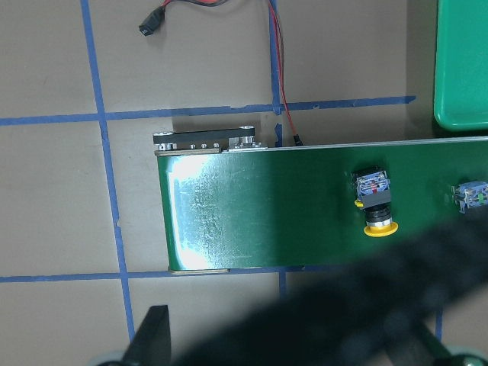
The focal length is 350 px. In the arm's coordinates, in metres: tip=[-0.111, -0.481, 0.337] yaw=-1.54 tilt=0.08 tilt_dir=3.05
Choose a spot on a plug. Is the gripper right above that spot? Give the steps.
Plug: at (151, 23)
Spot straight below the gripper: (259, 188)
Gap right in the image ≈ -0.130 m
Gap up in the image ≈ 0.203 m
Image right, in the arm's axes = (cos(yaw), sin(yaw)) = (cos(-1.54), sin(-1.54)) = (0.031, -1.000)
Image up, in the arm's axes = (-sin(yaw), cos(yaw)) = (1.000, 0.031)
Move = gap right × image right + gap up × image up = -0.130 × (0.031, -1.000) + 0.203 × (1.000, 0.031) = (0.199, 0.136) m
New position = tip + move = (-0.111, -0.481) + (0.199, 0.136) = (0.088, -0.345) m
Length of the move = √(0.199² + 0.136²) = 0.241 m
Lined up (within 0.02 m)? 0.241 ≥ 0.02, so no
